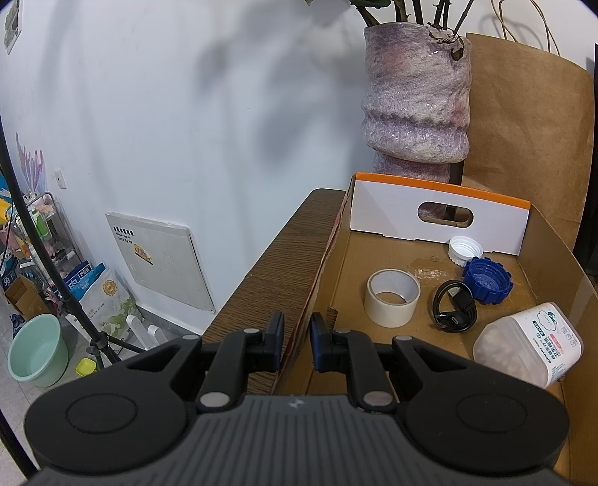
- From the camera, how far is the white screw cap at 465,249, in inches?
- The scene depth at the white screw cap at 465,249 is 10.8 inches.
- camera to the blue screw cap at 487,283 distance pls
Report lengths in inches.
- The blue screw cap at 487,283 lies at roughly 9.0 inches from the camera.
- Can you tell if the surface at 373,124 is closer to the camera than the surface at 458,67? True or false?
- false
- Estimate the distance from the camera to the surface at 175,216. Report lengths in inches.
- The camera is separated from the surface at 175,216 by 27.1 inches.
